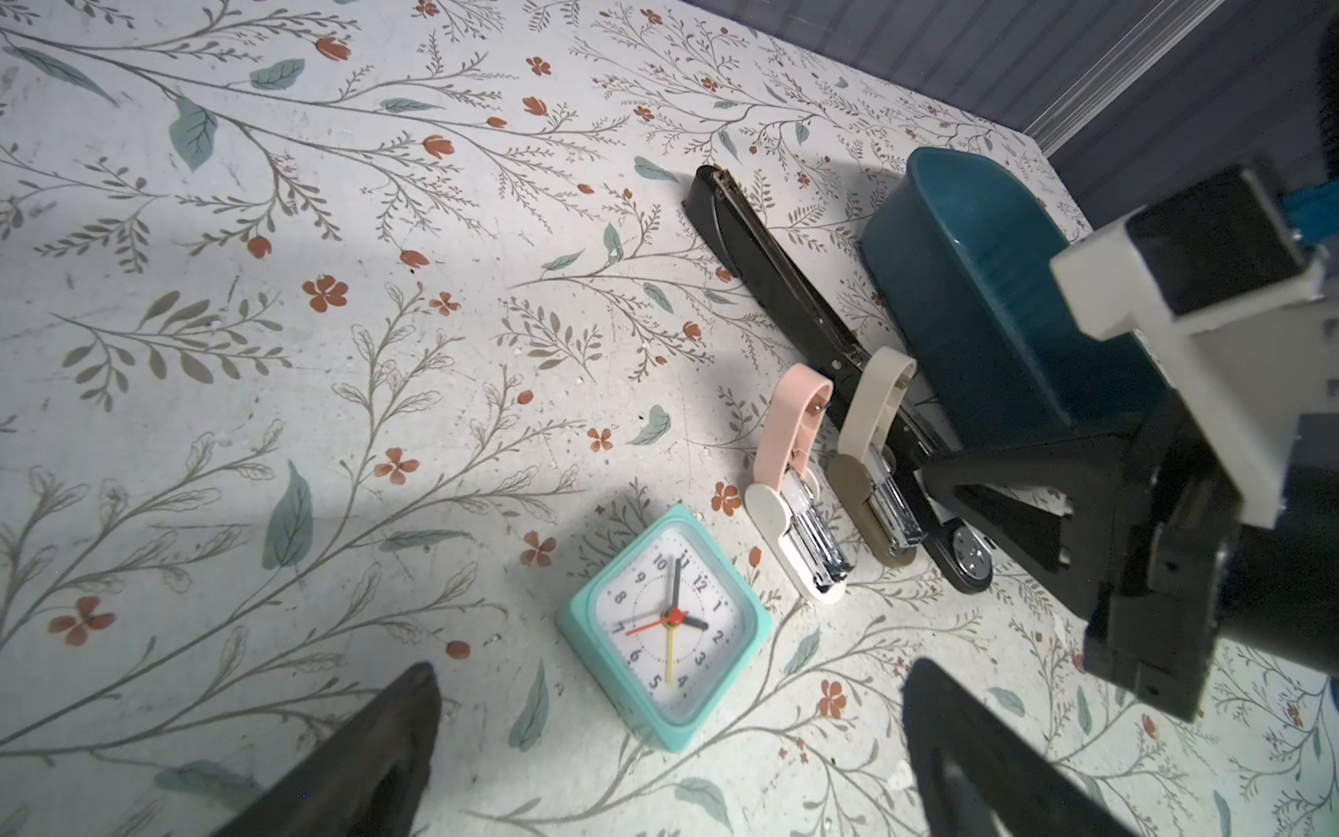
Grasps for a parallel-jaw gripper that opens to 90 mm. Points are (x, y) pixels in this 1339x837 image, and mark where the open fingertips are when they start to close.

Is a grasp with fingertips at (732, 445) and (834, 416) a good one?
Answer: Yes

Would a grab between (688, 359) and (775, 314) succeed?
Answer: No

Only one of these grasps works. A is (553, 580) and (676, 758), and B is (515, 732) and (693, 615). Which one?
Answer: A

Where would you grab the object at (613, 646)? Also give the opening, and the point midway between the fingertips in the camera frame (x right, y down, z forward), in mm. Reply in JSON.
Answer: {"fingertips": [[637, 506], [741, 677]], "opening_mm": 78, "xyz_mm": [7, 68, 200]}

